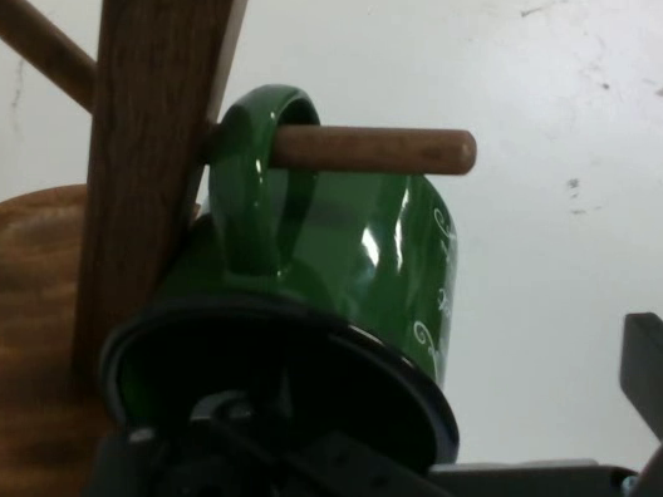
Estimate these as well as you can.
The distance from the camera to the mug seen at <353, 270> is 177 mm.
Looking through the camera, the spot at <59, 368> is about 267 mm away.
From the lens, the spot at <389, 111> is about 415 mm away.
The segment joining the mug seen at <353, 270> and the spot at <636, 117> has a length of 376 mm.
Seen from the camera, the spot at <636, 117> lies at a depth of 490 mm.
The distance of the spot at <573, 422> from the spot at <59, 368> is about 221 mm.
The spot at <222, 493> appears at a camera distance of 124 mm.
